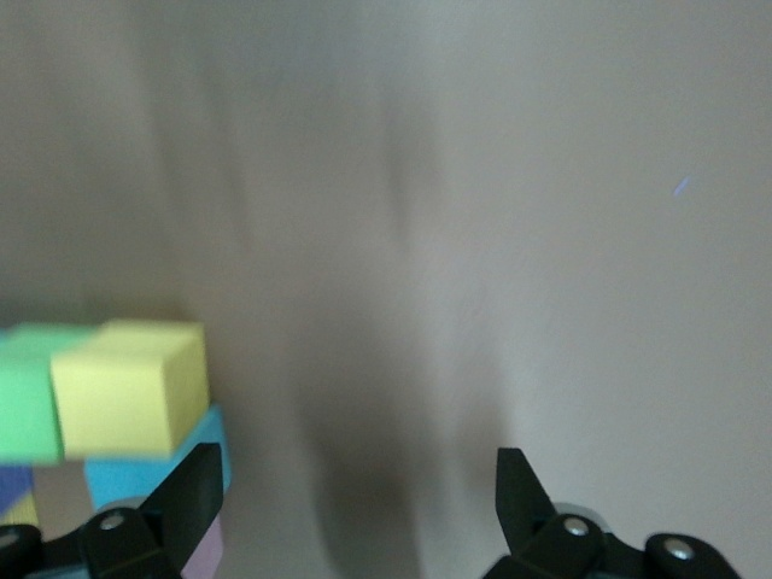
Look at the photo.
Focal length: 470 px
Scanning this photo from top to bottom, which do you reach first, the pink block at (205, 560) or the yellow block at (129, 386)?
the yellow block

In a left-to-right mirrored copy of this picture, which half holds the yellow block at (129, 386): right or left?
right

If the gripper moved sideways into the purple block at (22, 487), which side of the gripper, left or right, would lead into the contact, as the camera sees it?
left

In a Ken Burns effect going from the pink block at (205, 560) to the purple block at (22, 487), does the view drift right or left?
left

